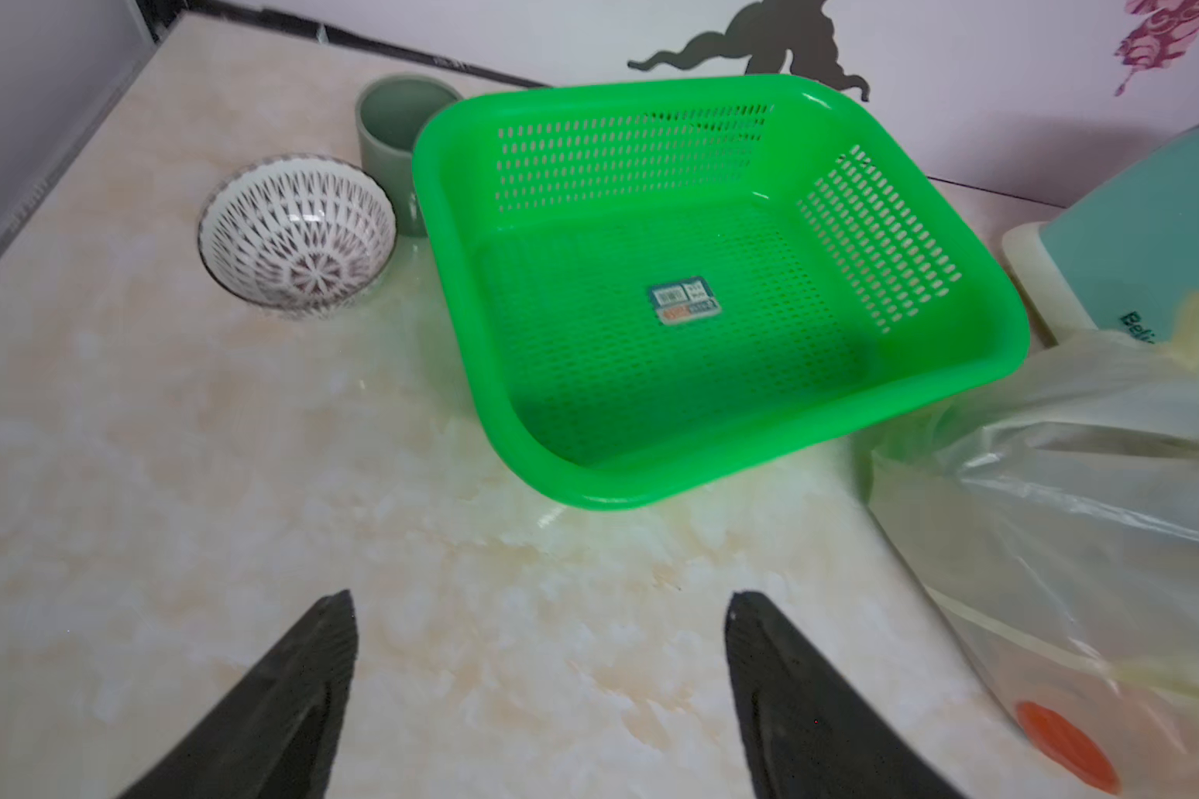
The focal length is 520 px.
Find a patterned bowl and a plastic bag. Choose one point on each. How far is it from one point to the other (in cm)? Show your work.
Patterned bowl: pixel (298, 221), depth ≈ 35.9 cm
Plastic bag: pixel (1073, 495), depth ≈ 25.3 cm
Gap in the image plane ≈ 45.1 cm
Depth gap = 35.9 - 25.3 = 10.6 cm
Straight-line distance = √(gap in the image plane² + depth gap²) = √(45.1² + 10.6²) = 46.3 cm
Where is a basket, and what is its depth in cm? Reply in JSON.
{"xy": [722, 285], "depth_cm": 42.7}
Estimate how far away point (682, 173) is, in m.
0.446
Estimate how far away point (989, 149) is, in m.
0.569
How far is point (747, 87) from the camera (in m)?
0.409
